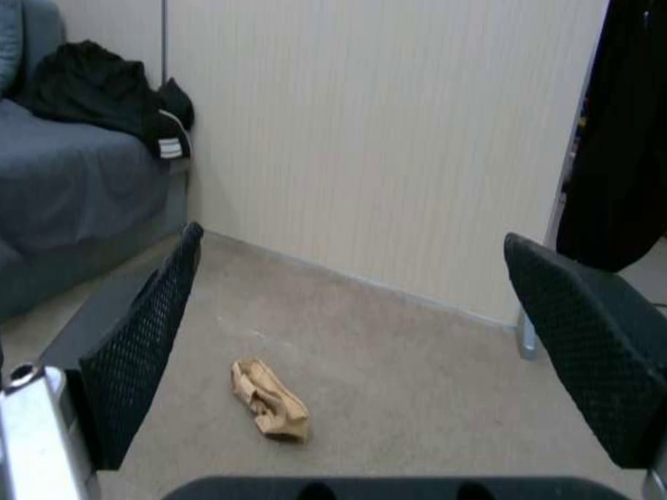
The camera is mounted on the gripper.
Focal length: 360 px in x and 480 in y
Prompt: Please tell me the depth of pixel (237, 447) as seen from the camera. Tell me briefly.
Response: The distance from the camera to pixel (237, 447) is 62.1cm.

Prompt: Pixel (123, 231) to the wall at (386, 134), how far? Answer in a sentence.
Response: The direct distance between pixel (123, 231) and the wall at (386, 134) works out to 80.3cm.

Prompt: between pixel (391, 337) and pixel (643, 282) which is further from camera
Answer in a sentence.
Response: In this photo, of pixel (391, 337) and pixel (643, 282), the more distant one is pixel (643, 282).

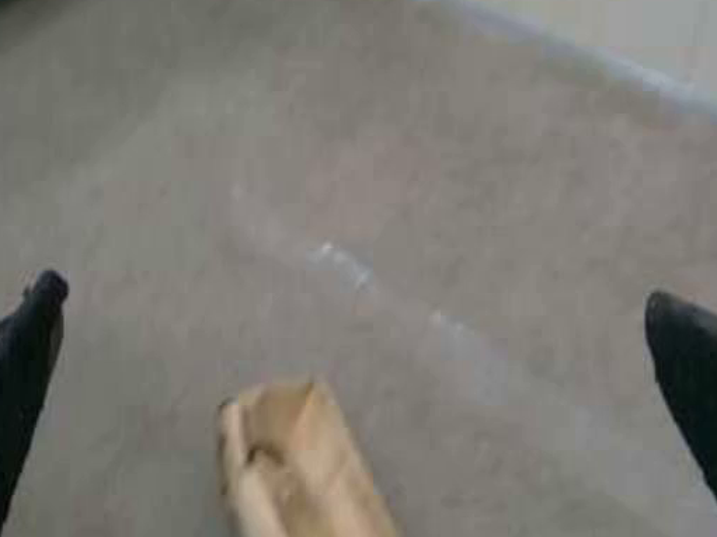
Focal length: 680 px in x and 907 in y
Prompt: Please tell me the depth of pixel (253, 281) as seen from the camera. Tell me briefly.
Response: The distance from the camera to pixel (253, 281) is 46.6cm.

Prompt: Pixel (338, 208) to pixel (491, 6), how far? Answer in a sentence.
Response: The direct distance between pixel (338, 208) and pixel (491, 6) works out to 38.0cm.

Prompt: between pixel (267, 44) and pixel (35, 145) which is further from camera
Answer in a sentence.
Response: In this photo, of pixel (267, 44) and pixel (35, 145), the more distant one is pixel (267, 44).

